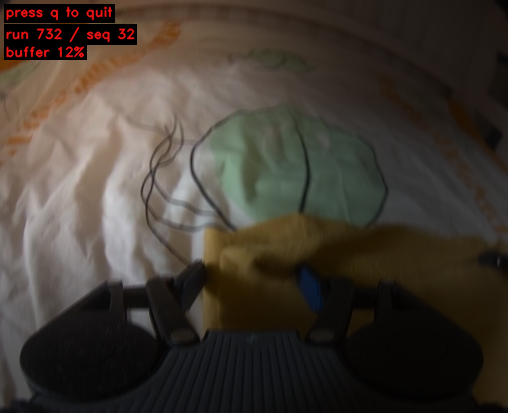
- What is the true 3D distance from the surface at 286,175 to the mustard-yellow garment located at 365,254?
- About 4.8in.
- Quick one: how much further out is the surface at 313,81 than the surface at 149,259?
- About 13.6in.
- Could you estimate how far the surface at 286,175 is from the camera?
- About 9.6in.
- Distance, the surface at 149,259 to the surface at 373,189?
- About 9.1in.
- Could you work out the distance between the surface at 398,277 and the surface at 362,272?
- About 1.2in.
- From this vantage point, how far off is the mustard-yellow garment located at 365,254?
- About 6.2in.
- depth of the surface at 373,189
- About 9.4in.
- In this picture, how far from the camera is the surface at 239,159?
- About 9.7in.
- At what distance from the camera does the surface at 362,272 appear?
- About 5.9in.
